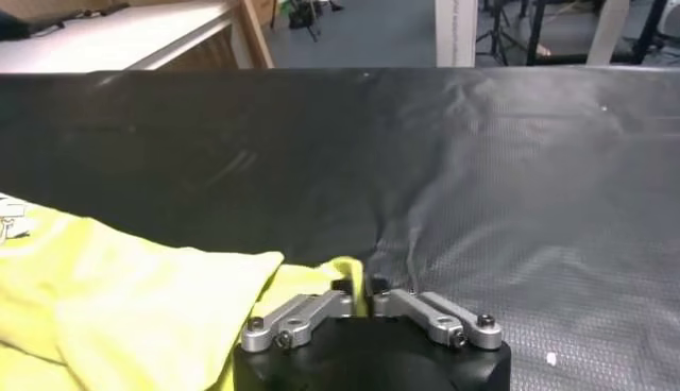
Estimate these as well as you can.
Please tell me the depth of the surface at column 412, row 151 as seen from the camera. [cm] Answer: 35.5
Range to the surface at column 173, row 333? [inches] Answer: 8.4
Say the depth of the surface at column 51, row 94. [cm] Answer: 69.7
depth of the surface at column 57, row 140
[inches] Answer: 20.8
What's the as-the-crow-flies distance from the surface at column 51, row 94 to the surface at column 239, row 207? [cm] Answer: 64.3
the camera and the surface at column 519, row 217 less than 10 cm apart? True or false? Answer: False.
